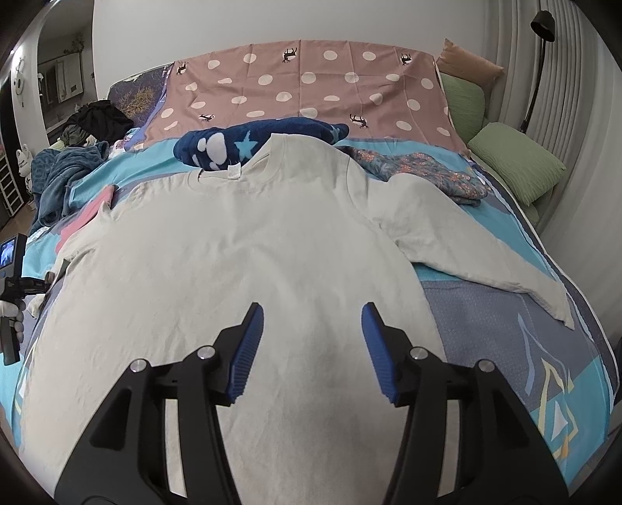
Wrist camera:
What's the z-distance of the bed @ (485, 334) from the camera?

Maybe 17.6 cm.

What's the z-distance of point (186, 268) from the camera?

Maybe 22.5 cm.

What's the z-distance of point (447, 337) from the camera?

Maybe 17.8 cm.

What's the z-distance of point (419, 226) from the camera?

Maybe 27.3 cm.

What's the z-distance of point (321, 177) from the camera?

Maybe 34.5 cm.

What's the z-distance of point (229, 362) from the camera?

Maybe 7.4 cm.

